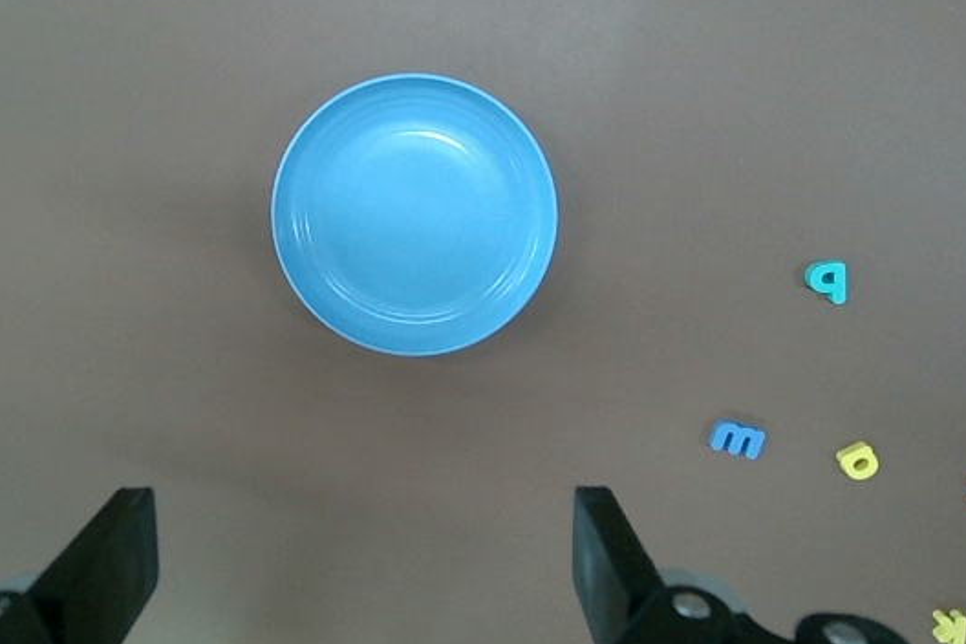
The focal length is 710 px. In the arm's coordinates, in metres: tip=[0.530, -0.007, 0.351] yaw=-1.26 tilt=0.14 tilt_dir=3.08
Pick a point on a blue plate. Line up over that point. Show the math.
Blue plate: pixel (416, 194)
Where the gripper would land: (422, 213)
Offset right in the image: about -0.005 m
Offset up in the image: about 0.014 m
Image right, in the arm's axes = (cos(yaw), sin(yaw)) = (cos(-1.26), sin(-1.26)) = (0.306, -0.952)
Image up, in the arm's axes = (-sin(yaw), cos(yaw)) = (0.952, 0.306)
Move = offset right * image right + offset up * image up = -0.005 * (0.306, -0.952) + 0.014 * (0.952, 0.306) = (0.012, 0.009) m
New position = tip + move = (0.530, -0.007) + (0.012, 0.009) = (0.542, 0.002) m
Length of the move = sqrt(0.012^2 + 0.009^2) = 0.015 m
Lined up before the move (within 0.02 m)? 0.015 < 0.02, so yes
